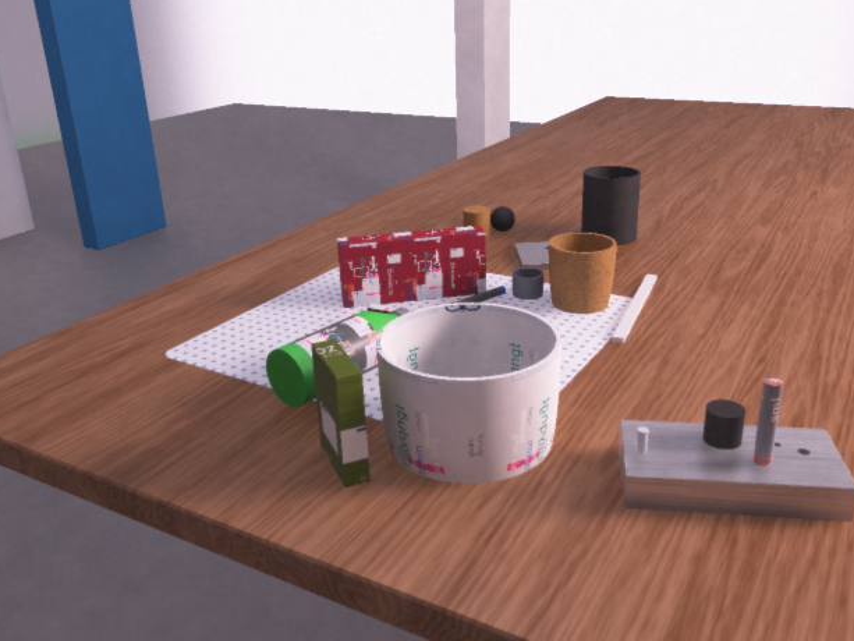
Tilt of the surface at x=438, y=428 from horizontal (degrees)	88
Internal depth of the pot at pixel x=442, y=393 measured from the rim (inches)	3
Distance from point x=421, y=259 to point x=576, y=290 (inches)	7
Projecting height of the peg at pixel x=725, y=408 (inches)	1
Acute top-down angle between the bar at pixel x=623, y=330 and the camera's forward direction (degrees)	25
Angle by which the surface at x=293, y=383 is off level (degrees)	90
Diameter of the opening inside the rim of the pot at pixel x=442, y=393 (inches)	5
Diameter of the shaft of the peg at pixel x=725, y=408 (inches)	1
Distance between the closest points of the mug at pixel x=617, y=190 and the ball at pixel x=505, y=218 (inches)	4
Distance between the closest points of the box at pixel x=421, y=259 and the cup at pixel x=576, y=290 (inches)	3
